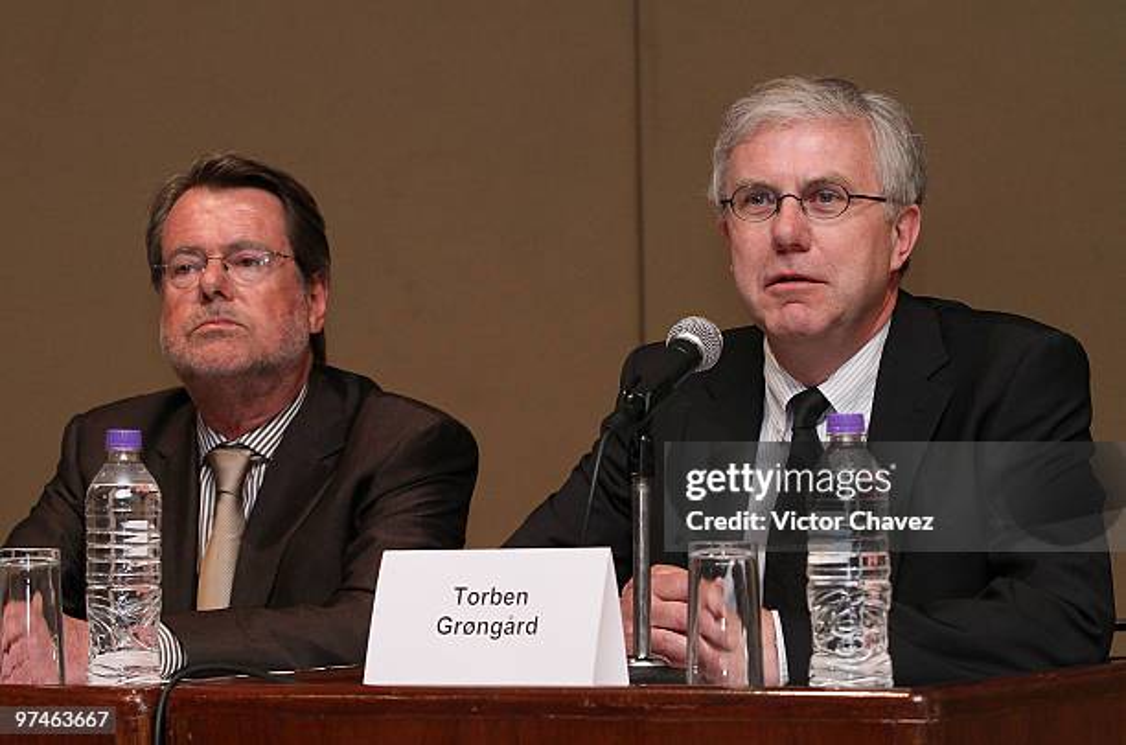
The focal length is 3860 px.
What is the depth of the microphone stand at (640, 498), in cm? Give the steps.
Edges: (638, 429), (670, 683)
True span parallel to the image plane ≈ 29.5 cm
Apparent span = sqrt((670 - 638)^2 + (683 - 429)^2) = 256 px
Distance = focal length * true span / apparent span = 3860 * 29.5 / 256 = 444.8 cm
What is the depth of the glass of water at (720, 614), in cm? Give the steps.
Edges: (726, 541), (725, 687)
True span parallel to the image plane ≈ 15.5 cm
Apparent span = sqrt((726 - 725)^2 + (687 - 541)^2) = 146 px
Distance = focal length * true span / apparent span = 3860 * 15.5 / 146 = 409.8 cm
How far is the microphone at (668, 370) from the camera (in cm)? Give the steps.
Edges: (603, 425), (723, 334)
True span parallel to the image plane ≈ 17.7 cm
Apparent span = sqrt((723 - 603)^2 + (425 - 334)^2) = 151 px
Distance = focal length * true span / apparent span = 3860 * 17.7 / 151 = 452.5 cm
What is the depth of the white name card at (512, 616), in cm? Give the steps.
Edges: (370, 616), (622, 616)
True span parallel to the image plane ≈ 26.4 cm
Apparent span = 622 - 370 = 252 px
Distance = focal length * true span / apparent span = 3860 * 26.4 / 252 = 404.4 cm
